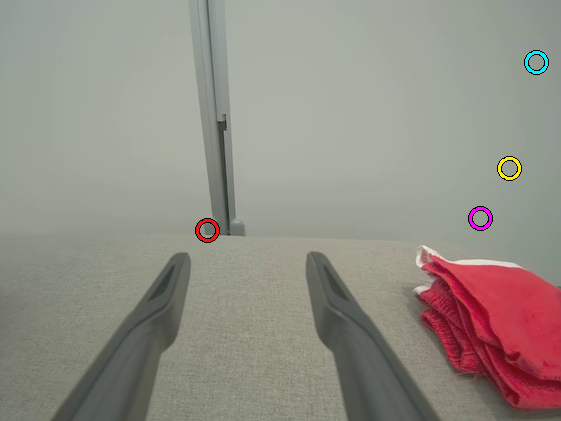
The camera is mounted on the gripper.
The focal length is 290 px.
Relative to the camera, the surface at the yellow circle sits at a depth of 0.68 m.
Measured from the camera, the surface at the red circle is 0.77 m away.
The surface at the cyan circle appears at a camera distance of 0.60 m.
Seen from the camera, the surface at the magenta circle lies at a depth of 0.74 m.
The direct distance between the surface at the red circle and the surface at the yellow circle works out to 0.71 m.
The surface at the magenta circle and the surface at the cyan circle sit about 0.33 m from each other.
